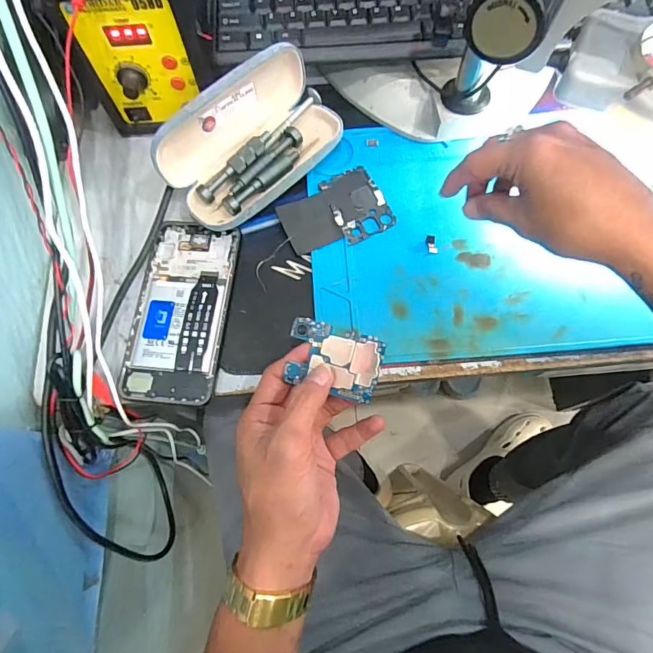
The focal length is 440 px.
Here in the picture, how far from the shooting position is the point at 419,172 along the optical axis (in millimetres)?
409

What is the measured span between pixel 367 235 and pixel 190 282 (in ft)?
0.518

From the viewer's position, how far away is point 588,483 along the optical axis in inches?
19.72

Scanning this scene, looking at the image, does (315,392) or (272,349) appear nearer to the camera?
(315,392)

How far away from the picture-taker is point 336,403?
0.335 metres

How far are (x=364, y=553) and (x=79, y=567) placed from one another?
10.90 inches

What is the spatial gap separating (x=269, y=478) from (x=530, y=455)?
0.601 m

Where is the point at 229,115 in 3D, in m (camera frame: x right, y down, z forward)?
(-0.087, -0.189, 0.397)

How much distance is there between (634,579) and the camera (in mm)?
428

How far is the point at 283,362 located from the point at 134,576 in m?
0.344

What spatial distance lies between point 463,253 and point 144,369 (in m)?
0.283

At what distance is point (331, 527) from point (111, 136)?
0.414 m

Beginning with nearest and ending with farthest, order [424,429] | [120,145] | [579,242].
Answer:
[579,242], [120,145], [424,429]

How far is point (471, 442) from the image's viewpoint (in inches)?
40.10

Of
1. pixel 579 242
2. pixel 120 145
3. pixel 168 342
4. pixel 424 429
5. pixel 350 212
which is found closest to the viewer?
pixel 579 242

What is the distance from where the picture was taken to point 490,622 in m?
0.404

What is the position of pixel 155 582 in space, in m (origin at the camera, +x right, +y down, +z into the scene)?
(-0.205, 0.306, 0.530)

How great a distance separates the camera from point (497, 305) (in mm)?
367

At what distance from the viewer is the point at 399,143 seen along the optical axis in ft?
1.376

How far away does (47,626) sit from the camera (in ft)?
1.130

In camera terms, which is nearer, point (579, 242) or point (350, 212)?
point (579, 242)

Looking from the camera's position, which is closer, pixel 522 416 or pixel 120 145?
pixel 120 145

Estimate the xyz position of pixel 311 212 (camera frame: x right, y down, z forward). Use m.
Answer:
(-0.014, -0.101, 0.395)
